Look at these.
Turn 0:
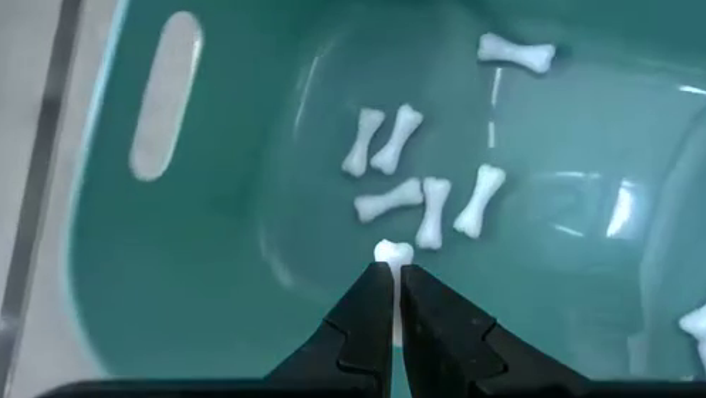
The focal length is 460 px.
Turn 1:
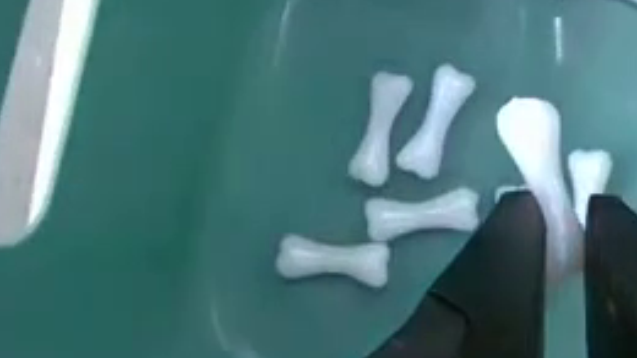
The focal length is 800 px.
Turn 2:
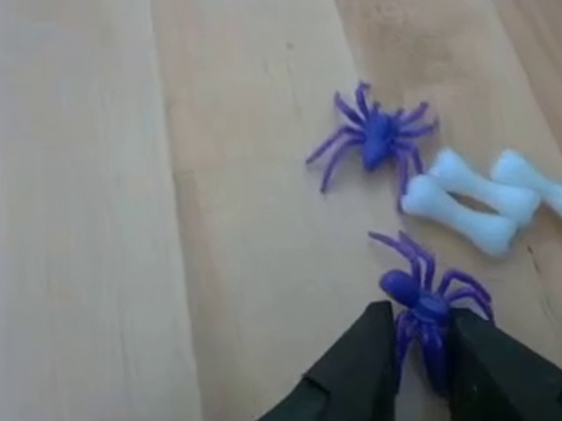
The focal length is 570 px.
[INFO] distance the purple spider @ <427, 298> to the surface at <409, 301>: 0.3 cm.
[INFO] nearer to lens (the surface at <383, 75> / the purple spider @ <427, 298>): The purple spider @ <427, 298>.
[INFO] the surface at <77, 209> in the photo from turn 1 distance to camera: 15.3 cm.
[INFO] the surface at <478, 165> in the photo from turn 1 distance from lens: 17.3 cm.
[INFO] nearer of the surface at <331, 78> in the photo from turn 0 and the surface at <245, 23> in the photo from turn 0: The surface at <245, 23> in the photo from turn 0.
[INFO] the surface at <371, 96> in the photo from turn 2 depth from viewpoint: 13.1 cm.
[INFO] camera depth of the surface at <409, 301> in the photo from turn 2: 10.6 cm.
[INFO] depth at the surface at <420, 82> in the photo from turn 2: 13.3 cm.
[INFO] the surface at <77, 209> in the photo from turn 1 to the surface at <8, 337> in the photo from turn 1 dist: 2.3 cm.
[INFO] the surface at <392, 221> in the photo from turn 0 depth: 16.7 cm.
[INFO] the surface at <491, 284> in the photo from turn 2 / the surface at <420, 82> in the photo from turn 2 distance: 5.2 cm.
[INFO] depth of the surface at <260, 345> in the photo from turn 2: 10.5 cm.
